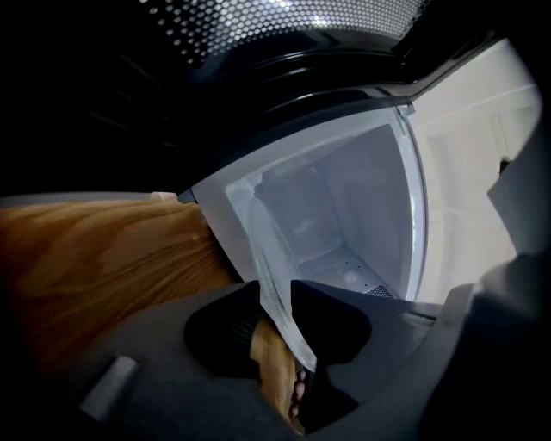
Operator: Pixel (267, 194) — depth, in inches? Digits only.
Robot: 15.2
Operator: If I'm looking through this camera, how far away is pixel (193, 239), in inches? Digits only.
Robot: 4.6
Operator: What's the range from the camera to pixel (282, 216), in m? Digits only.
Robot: 0.405
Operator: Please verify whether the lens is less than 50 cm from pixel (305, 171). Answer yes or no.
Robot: Yes
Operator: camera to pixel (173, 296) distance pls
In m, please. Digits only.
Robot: 0.070
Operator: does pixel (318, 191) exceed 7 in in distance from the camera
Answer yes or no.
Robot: Yes
